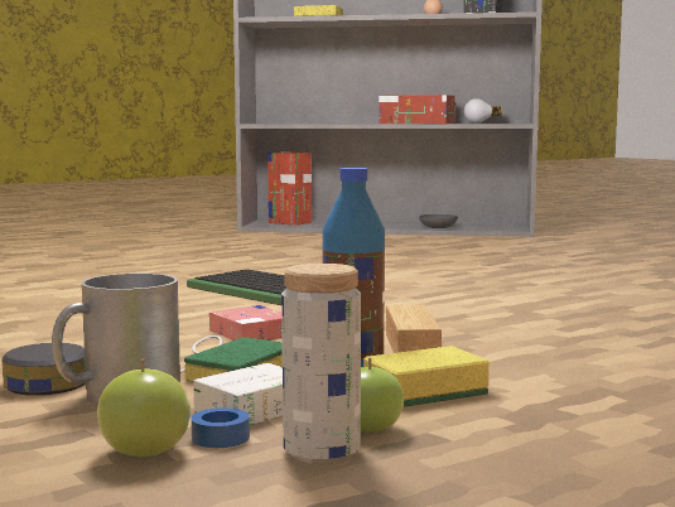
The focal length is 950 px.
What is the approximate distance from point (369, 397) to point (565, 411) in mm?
206

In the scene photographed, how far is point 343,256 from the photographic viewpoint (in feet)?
3.291

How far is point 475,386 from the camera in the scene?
0.932 metres

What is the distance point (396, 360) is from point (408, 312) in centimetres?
20.9

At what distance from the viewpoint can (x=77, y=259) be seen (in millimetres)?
1824

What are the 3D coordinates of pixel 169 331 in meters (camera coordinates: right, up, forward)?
(-0.161, -0.075, 0.911)

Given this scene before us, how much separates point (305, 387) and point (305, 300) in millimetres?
69

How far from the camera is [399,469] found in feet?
2.430

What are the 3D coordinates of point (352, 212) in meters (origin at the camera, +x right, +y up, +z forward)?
(0.016, 0.043, 1.005)

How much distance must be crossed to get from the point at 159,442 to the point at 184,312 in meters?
0.596

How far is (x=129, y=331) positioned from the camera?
88.5 centimetres

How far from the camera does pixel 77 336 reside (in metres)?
1.189

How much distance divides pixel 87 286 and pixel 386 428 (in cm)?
31.1

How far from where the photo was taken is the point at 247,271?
1.574 m

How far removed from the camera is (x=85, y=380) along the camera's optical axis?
89.9cm

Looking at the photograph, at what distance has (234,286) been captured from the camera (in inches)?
57.12

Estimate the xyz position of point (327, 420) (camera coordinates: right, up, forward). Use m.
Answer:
(-0.008, -0.131, 0.743)
